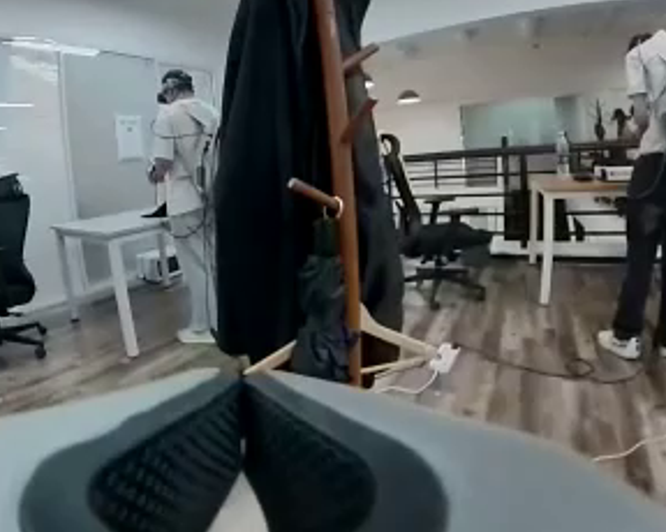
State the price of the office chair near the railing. Can't tell from the photo.
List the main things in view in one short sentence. There are two people, two tables, office chairs, a stand with dark cloth and an umbrella hanging on it, a bottle, a railing and some cables.
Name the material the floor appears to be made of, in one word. Wood
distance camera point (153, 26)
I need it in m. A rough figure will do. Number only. 3.0
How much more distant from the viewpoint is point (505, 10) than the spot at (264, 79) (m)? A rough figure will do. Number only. 2.2
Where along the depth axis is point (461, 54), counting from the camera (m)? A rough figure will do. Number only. 3.7
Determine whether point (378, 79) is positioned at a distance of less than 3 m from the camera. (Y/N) N.
